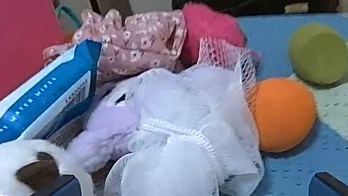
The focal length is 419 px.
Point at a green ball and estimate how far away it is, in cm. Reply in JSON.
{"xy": [318, 54], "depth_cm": 26.8}
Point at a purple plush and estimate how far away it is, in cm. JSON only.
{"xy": [111, 129], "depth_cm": 22.9}
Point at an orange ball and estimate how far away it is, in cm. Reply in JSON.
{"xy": [284, 112], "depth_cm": 21.5}
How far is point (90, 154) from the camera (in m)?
0.22
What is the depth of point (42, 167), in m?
0.15
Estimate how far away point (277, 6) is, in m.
0.85
